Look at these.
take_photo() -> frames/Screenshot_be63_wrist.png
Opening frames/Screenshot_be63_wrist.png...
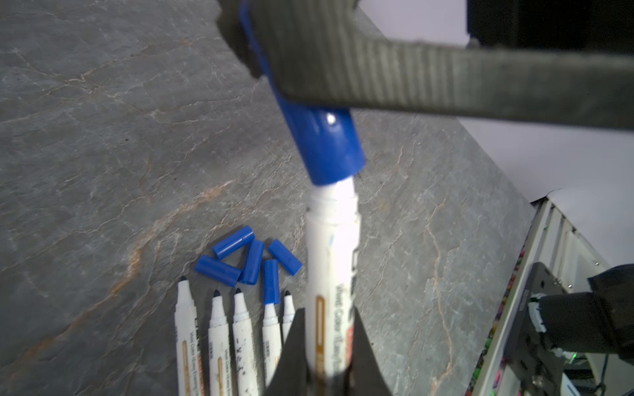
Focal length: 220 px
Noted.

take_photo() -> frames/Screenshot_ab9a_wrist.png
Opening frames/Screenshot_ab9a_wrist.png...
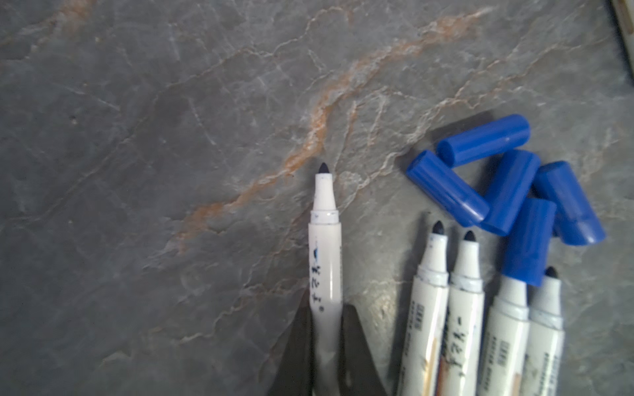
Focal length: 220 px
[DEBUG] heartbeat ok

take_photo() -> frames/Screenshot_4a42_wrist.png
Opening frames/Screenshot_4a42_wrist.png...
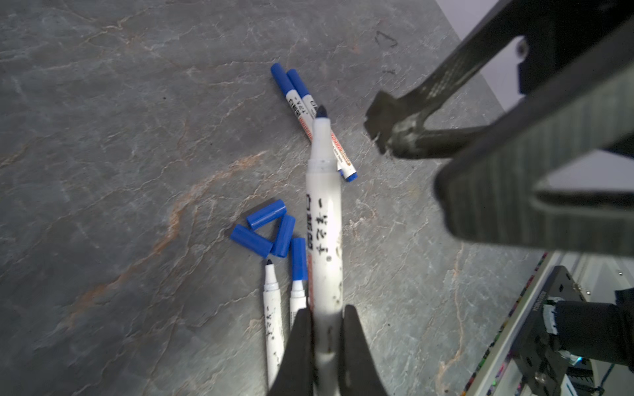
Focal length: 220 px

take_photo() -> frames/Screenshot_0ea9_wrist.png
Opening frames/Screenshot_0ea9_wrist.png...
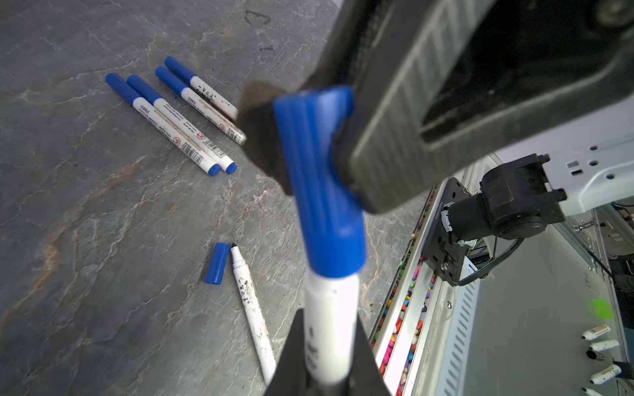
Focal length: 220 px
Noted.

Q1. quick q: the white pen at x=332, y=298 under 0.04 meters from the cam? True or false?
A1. False

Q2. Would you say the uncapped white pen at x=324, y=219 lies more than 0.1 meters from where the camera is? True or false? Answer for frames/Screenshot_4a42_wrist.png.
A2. False

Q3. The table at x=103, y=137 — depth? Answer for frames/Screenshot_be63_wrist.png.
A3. 0.199 meters

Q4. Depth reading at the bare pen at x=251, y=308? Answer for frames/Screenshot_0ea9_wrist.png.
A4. 0.202 meters

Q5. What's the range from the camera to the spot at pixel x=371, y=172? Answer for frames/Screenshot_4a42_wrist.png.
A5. 0.269 meters

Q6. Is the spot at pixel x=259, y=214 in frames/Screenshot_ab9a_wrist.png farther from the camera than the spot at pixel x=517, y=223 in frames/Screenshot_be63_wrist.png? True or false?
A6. False

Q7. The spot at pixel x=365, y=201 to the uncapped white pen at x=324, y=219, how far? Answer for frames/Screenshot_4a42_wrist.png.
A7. 0.177 meters

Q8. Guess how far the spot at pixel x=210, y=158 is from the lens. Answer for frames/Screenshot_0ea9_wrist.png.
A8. 0.235 meters

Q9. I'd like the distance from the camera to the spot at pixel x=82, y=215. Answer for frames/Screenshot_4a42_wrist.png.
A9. 0.156 meters

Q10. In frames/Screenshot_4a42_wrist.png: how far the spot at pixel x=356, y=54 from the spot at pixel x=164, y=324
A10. 0.362 meters

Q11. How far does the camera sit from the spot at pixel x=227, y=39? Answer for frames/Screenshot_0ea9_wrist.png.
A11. 0.324 meters

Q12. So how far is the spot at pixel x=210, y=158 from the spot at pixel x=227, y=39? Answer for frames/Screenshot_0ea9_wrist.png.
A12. 0.198 meters

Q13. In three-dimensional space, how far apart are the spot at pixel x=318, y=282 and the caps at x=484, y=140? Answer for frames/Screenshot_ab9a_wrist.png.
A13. 0.087 meters

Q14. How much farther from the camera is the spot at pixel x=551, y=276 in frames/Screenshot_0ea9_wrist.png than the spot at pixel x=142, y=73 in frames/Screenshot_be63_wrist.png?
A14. 0.230 meters

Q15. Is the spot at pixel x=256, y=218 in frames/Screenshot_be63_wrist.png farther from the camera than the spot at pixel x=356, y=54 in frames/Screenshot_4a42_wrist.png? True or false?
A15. False

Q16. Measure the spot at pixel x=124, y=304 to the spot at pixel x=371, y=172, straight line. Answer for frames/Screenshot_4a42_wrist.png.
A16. 0.247 meters

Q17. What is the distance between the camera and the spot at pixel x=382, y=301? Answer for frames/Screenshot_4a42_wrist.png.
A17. 0.225 meters

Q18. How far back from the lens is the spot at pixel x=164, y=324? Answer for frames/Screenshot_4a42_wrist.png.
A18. 0.156 meters

